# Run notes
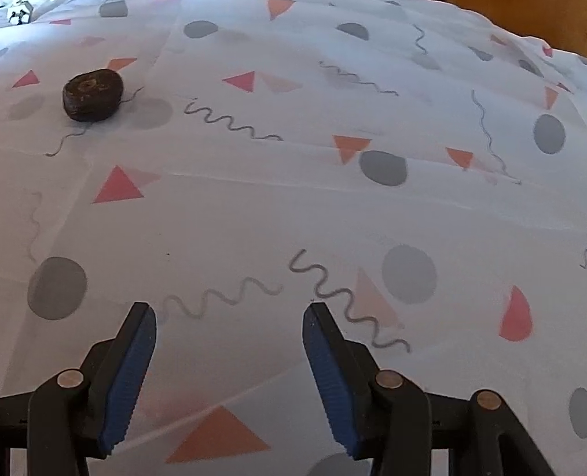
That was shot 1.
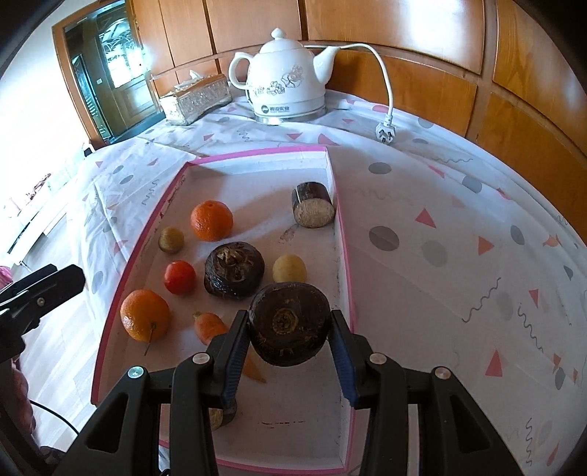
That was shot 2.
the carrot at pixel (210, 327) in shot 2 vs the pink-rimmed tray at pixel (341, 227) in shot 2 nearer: the carrot
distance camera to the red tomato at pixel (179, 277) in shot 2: 16.0 cm
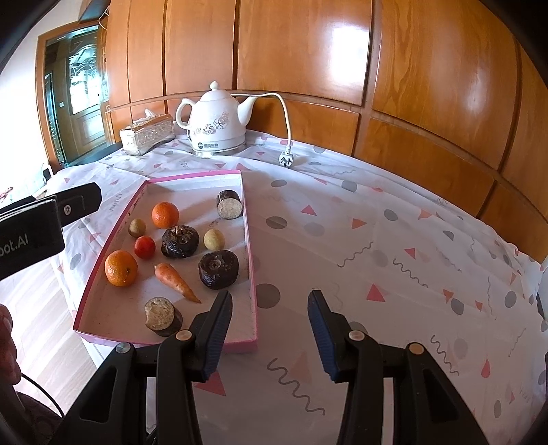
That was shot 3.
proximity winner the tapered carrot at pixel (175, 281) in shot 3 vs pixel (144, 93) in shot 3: the tapered carrot at pixel (175, 281) in shot 3
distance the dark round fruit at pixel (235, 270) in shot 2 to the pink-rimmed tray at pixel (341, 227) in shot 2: 8.4 cm
